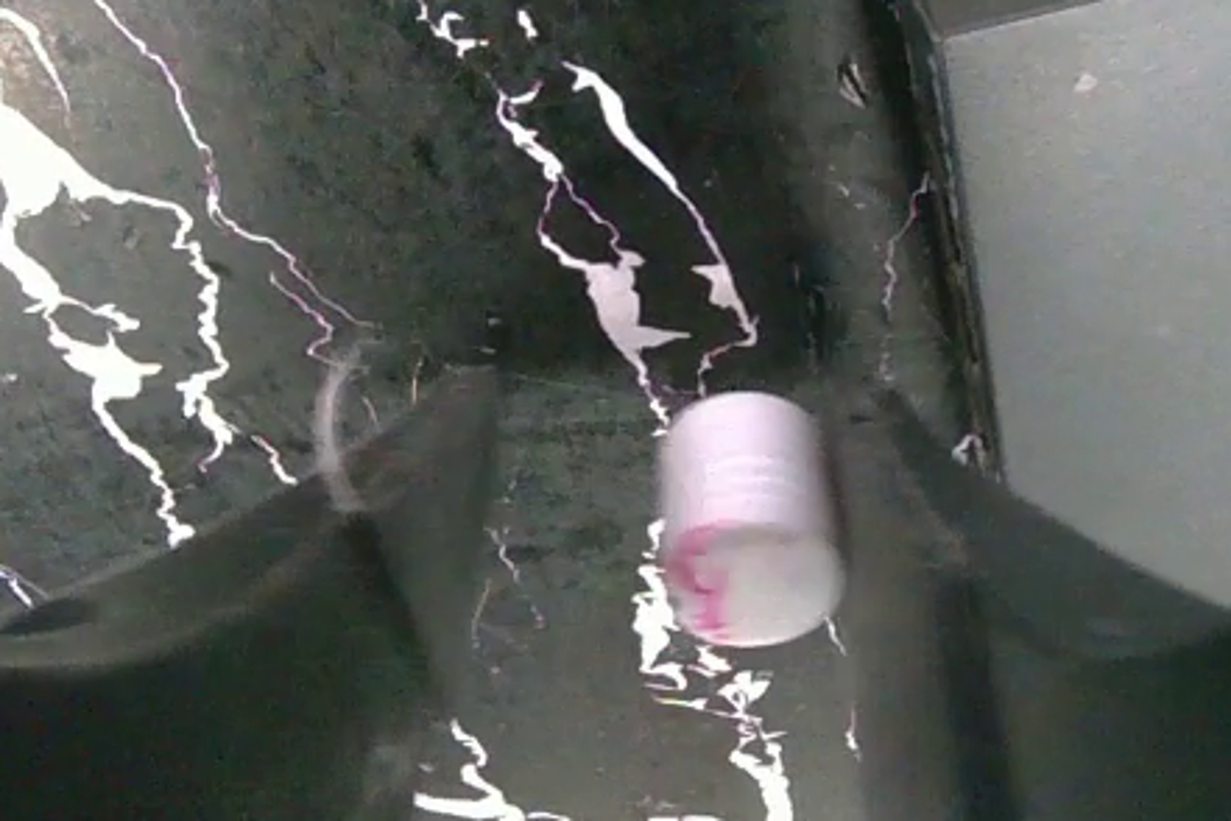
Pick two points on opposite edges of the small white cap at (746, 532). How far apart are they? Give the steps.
Physical span: about 2.7 cm
Edge pixels: (722, 395), (766, 642)
Span in pixels = sqrt((766 - 722)^2 + (642 - 395)^2) = 251 px
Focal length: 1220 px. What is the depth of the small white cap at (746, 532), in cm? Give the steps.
Depth = focal length * physical span / span in pixels = 1220 * 2.7 / 251 = 13.1 cm
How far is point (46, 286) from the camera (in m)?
0.145
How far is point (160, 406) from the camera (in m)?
0.156
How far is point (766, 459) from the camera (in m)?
0.130
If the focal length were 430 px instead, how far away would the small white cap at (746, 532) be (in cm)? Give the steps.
Depth = focal length * physical span / span in pixels = 430 * 2.7 / 251 = 4.6 cm
